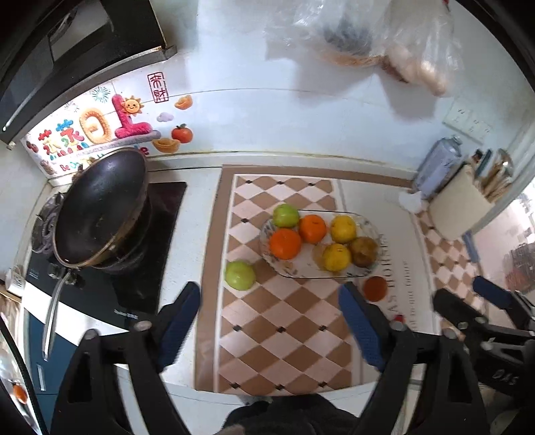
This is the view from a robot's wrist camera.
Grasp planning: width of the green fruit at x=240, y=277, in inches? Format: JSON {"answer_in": 2.2}
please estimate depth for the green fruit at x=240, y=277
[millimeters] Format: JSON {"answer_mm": 354}
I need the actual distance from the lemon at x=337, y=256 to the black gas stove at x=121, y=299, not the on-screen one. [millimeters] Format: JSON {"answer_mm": 474}
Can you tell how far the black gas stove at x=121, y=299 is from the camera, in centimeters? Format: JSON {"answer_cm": 35.4}
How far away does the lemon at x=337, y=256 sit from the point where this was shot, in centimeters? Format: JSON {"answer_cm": 37.1}
